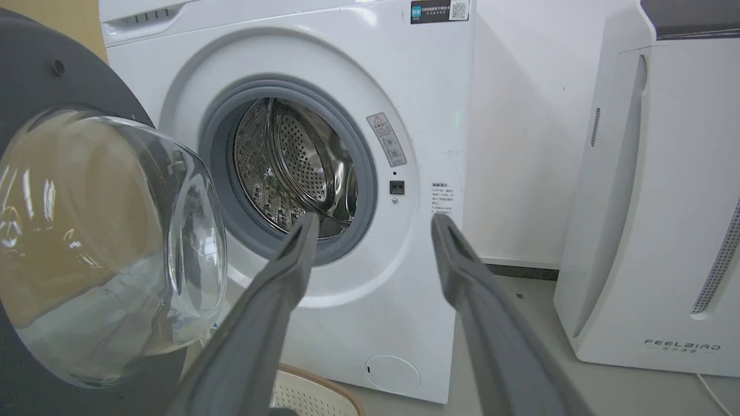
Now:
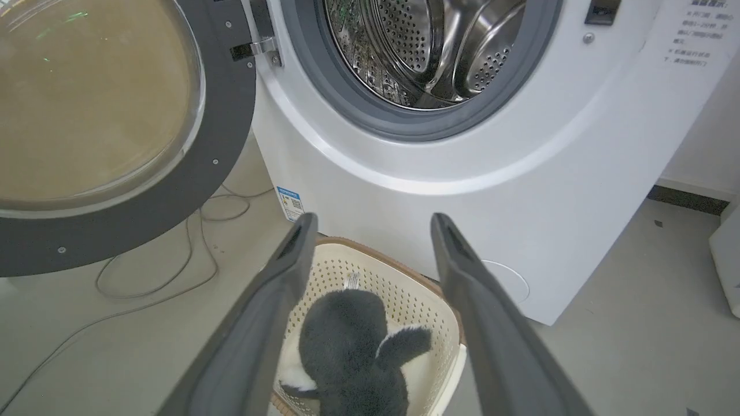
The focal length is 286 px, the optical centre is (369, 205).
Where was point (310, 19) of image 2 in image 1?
[223, 184]
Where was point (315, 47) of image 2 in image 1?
[228, 203]
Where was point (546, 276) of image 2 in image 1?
[425, 358]
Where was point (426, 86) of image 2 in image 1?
[329, 211]
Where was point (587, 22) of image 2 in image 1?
[391, 192]
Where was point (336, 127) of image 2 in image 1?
[248, 259]
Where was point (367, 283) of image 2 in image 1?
[284, 398]
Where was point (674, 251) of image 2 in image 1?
[533, 316]
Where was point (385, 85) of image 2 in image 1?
[293, 214]
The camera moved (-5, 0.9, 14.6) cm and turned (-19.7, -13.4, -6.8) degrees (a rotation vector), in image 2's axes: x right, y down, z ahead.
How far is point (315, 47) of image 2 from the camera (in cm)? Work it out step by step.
Same point in image 1: (228, 203)
Lens distortion: small
Without the rotation = (228, 203) rotated by (19.7, 13.4, 6.8) degrees = (304, 92)
Shift in y = 92 - 47 = 45 px
Pixels from centre = 92 - 205 = -113 px
Depth = (focal length * move down - pixels from centre * move ahead) / shift = (286 * 0.9 - (-113) * 14.6) / 45 = (257.4 - (-1649.8)) / 45 = 1907.2 / 45 = 42.4 cm
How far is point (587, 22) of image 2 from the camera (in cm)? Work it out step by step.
Same point in image 1: (391, 192)
Lens distortion: too large to triangulate
Depth by eye ≈ 24.3 cm
